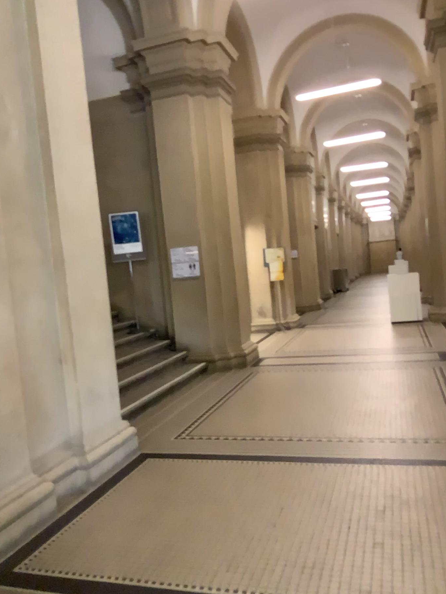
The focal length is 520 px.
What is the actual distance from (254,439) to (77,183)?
8.07 feet

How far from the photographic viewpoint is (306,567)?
2441 millimetres

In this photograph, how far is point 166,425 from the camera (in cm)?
482

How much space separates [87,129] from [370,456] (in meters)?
3.26

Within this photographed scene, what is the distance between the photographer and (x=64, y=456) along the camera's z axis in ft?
11.7

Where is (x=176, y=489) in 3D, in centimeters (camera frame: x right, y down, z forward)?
(-32, 130, 351)

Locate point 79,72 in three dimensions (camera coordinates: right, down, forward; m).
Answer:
(-1.10, -1.72, 4.01)

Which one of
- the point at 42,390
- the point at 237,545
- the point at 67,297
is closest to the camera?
the point at 237,545

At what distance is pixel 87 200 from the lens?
3.96 meters

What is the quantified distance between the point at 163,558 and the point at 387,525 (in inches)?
46.7

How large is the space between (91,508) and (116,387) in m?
1.14

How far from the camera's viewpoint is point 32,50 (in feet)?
11.8

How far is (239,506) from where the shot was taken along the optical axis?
3.16 metres

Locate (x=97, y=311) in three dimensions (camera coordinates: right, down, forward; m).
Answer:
(-0.96, 0.11, 3.98)

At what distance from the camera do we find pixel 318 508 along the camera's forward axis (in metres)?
3.02

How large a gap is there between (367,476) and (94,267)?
2.46 meters

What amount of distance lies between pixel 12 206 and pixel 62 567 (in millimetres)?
2125

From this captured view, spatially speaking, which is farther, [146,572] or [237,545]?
[237,545]

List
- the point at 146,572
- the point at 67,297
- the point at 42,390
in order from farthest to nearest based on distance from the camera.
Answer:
the point at 67,297 → the point at 42,390 → the point at 146,572

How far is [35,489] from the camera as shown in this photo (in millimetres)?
3142

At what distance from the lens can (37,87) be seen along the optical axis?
3.61 metres

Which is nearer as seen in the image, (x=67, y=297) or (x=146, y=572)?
(x=146, y=572)
